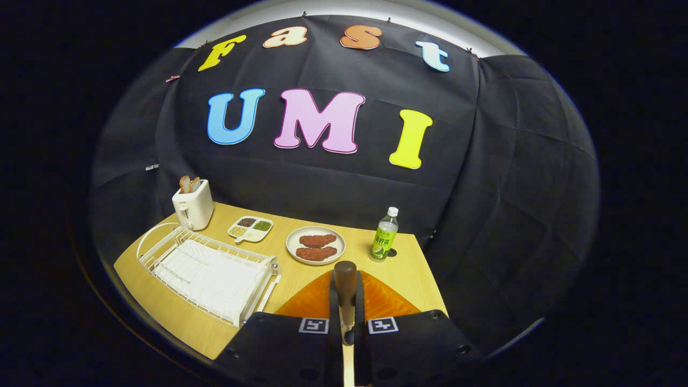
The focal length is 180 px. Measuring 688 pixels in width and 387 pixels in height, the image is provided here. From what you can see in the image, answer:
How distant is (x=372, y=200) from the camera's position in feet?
2.617

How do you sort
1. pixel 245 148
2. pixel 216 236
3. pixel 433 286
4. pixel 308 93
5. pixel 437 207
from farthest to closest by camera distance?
pixel 437 207, pixel 245 148, pixel 308 93, pixel 216 236, pixel 433 286

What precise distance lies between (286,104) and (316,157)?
293mm

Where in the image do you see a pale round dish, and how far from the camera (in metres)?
(315, 245), 0.553 metres

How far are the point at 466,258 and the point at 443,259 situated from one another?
166 mm

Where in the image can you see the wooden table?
(161, 300)

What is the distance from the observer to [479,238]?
64.2cm

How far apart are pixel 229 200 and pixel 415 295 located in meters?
0.907

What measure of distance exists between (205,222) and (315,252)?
18.12 inches

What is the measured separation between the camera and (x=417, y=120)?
65.7 cm

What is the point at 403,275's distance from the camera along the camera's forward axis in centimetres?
48.3

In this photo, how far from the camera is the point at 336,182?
74.6 cm

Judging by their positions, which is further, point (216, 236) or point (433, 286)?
point (216, 236)

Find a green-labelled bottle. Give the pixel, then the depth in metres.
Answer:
(384, 235), 0.495 metres

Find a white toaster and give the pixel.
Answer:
(192, 209)

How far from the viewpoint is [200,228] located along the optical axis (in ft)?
1.601

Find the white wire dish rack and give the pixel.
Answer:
(209, 274)

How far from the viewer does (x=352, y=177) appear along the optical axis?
2.441 ft

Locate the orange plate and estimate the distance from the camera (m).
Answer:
(384, 300), 0.088 m

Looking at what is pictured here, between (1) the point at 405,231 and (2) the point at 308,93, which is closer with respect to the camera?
(2) the point at 308,93

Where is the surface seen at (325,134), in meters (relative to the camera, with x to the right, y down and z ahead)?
(-0.090, -0.306, 0.653)

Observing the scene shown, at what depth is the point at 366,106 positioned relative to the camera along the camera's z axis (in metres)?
0.618

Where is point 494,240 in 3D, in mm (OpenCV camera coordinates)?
(652, 202, 556)
